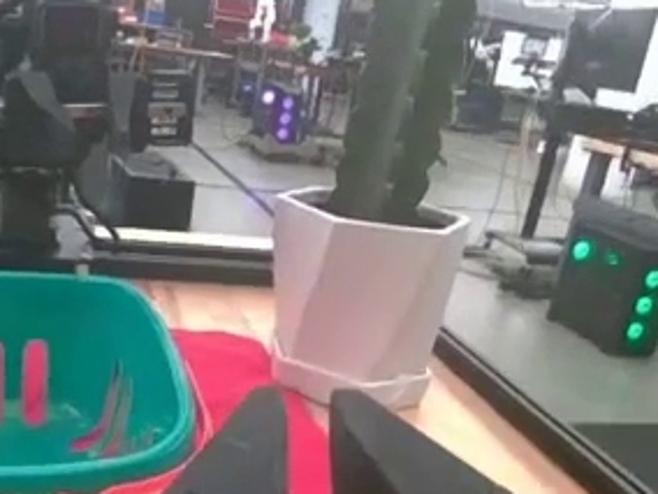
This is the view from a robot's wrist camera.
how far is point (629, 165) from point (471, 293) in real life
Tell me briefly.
Point (471, 293) and point (629, 165) are 97.9 centimeters apart.

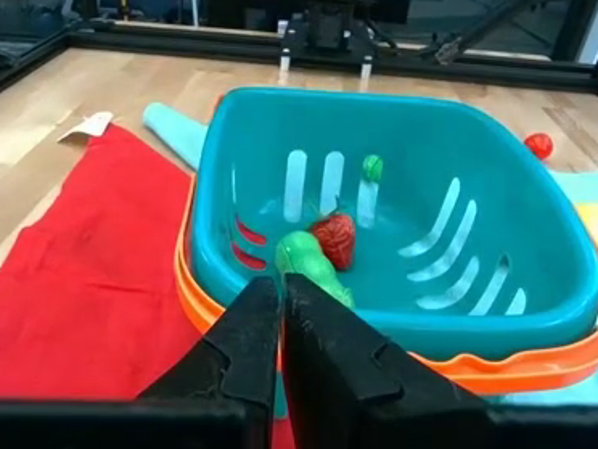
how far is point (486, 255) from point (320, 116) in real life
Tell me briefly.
Point (320, 116) and point (486, 255) are 13.7 centimeters apart.

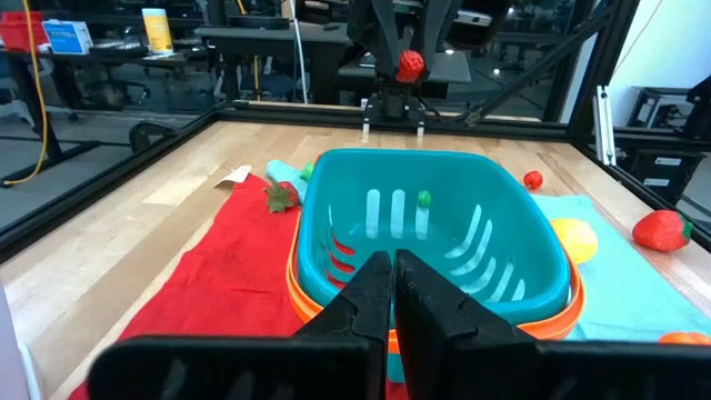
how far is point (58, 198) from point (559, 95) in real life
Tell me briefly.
Point (559, 95) and point (58, 198) are 406.9 centimeters apart.

